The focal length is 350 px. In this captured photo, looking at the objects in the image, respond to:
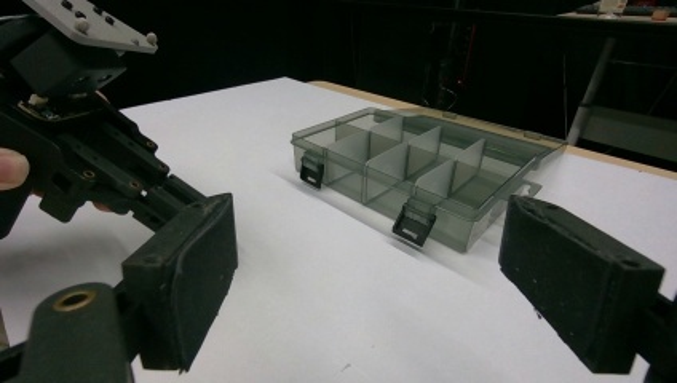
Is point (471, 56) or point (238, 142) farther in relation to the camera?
point (471, 56)

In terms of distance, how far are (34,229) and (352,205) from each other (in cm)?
25.8

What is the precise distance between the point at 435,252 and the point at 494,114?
5.335 ft

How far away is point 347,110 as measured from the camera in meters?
0.532

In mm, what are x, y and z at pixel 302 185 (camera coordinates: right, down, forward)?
(-35, -5, 341)

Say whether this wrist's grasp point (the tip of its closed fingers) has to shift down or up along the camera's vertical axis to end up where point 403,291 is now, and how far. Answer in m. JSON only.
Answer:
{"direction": "down", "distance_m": 0.059}

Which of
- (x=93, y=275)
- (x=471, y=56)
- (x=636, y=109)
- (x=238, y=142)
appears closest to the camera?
(x=93, y=275)

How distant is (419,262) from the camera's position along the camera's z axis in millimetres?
250

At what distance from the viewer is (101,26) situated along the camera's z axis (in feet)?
0.576

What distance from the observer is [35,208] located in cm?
29.8

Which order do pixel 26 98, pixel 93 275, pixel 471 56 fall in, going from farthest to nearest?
pixel 471 56 > pixel 93 275 > pixel 26 98

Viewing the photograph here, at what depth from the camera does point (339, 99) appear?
58.5cm

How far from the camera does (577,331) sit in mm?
72

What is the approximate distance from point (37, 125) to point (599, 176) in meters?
0.468

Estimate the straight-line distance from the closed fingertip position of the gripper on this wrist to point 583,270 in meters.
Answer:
0.060

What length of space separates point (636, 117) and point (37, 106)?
1667 mm

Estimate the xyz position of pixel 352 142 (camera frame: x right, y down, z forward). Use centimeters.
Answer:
(1.4, -4.8, 34.4)

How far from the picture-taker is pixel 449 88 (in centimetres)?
170.2

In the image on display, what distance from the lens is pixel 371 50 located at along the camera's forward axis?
1.731 meters

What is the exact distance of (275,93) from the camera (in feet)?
2.001

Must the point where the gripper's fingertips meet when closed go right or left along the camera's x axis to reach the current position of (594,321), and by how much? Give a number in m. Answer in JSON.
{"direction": "right", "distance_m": 0.041}

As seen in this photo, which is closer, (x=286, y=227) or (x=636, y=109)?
(x=286, y=227)

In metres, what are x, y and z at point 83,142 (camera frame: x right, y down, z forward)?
(-0.152, -0.029, 0.206)

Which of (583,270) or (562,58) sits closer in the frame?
(583,270)

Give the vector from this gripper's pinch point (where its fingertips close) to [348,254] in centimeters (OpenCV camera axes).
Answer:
(-0.1, 4.0, 14.3)

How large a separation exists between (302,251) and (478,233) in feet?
0.437

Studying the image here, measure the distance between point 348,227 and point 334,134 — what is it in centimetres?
13.7
